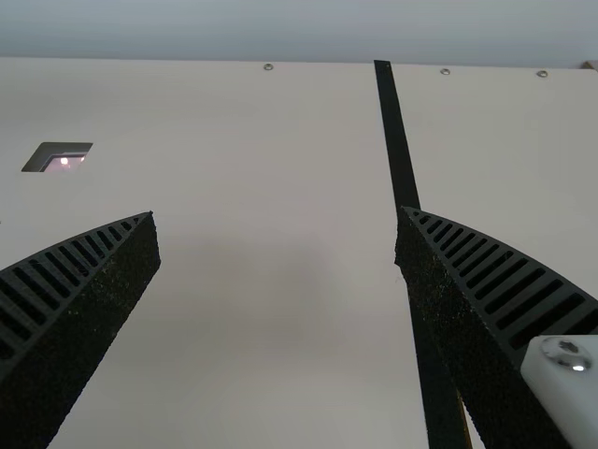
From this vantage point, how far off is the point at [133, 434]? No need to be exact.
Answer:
roughly 24 centimeters
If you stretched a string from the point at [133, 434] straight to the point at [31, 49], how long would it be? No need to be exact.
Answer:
roughly 65 centimeters
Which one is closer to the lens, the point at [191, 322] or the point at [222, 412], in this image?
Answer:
the point at [222, 412]
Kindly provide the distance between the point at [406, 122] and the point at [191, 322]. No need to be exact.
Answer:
roughly 34 centimeters
